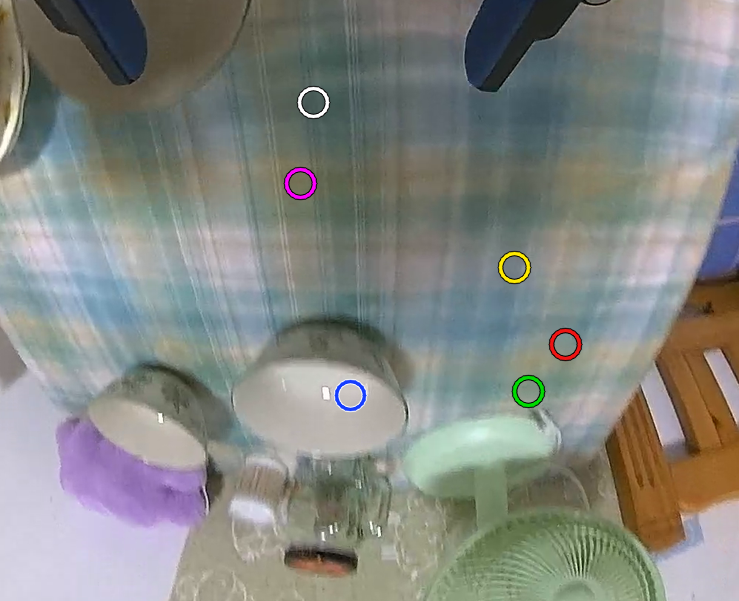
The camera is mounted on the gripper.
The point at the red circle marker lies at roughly 36.4 centimetres from the camera.
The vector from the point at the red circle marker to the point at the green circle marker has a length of 6.7 centimetres.
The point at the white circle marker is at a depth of 23.7 centimetres.
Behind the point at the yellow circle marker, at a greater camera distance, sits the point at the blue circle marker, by 5.0 centimetres.
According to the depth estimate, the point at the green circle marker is 40.9 centimetres from the camera.
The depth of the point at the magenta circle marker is 27.3 centimetres.
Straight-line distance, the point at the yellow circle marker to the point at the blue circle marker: 15.9 centimetres.
